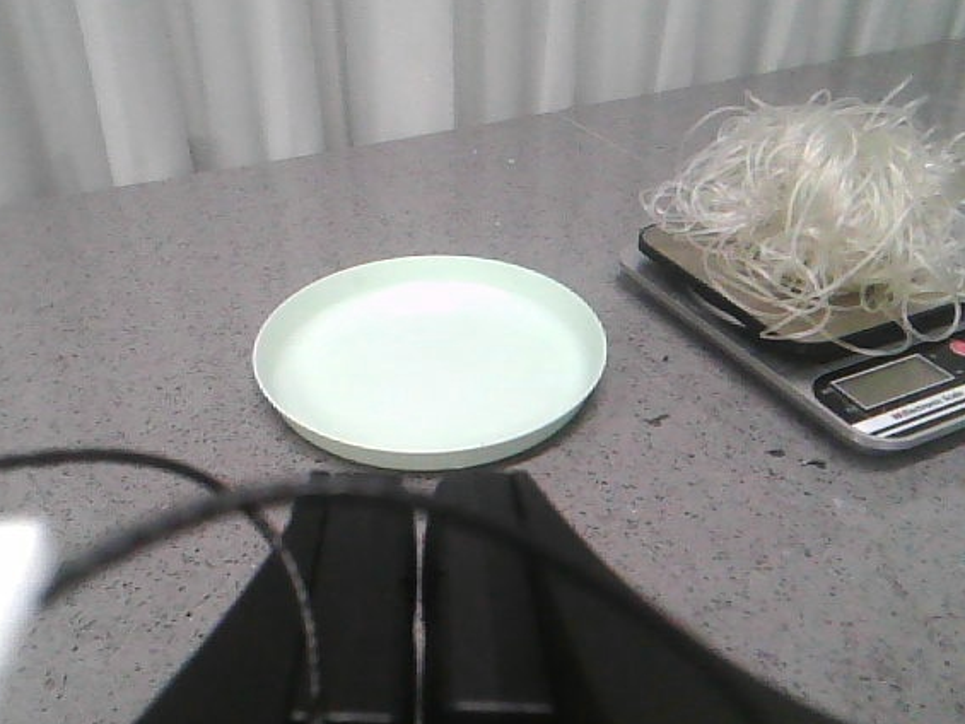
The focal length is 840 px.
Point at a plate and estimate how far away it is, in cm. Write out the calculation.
Location: (405, 364)
Opposite edges: (253, 363), (603, 363)
Size in pixels = 603 - 253 = 350 px
True size: about 17.8 cm
Distance from the camera = focal length * true size / size in pixels = 840 * 17.8 / 350 = 42.7 cm
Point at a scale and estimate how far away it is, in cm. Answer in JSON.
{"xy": [902, 400], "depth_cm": 38.1}
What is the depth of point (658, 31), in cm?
82.7
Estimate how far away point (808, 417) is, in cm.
40.4
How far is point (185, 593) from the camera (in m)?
0.332
